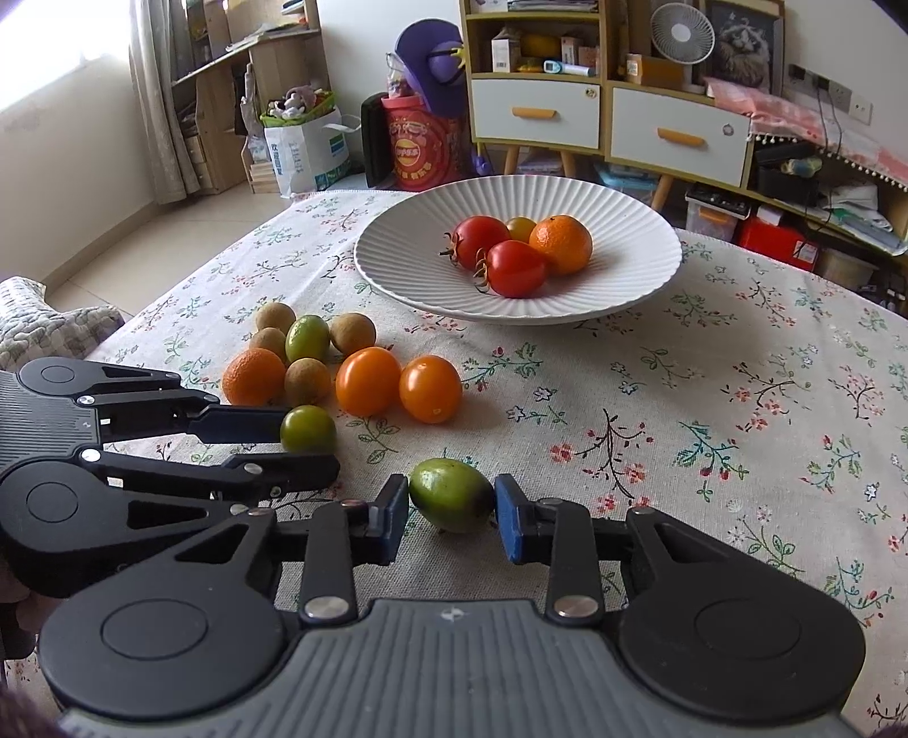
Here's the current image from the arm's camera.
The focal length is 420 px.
Putting the green oval fruit near <450, 494> and the dark green tomato near <307, 429> in a lunchbox without changing their sideways order in the image, on which side does the dark green tomato near <307, 429> end up: right or left?
left
Would the claim 'the green oval fruit near <450, 494> sits to the left of the dark green tomato near <307, 429> from the camera's view' be accurate?
no
